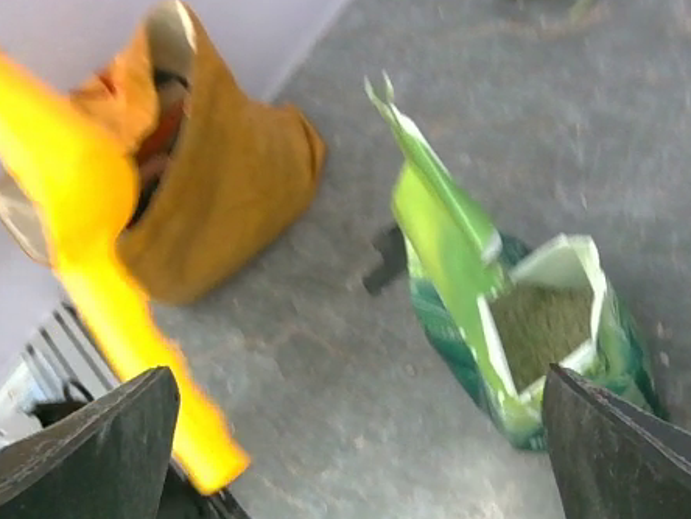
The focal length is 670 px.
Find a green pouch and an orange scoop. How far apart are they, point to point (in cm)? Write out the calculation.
Green pouch: pixel (545, 331), depth ≈ 36.3 cm
Orange scoop: pixel (64, 159), depth ≈ 25.7 cm
Difference in the image plane ≈ 22.5 cm
Depth difference = 36.3 − 25.7 = 10.6 cm
Distance = √(difference in the image plane² + depth difference²) = √(22.5² + 10.6²) = 24.9 cm
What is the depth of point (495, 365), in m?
0.364
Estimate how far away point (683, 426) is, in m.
0.521
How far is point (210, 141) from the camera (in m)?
0.603
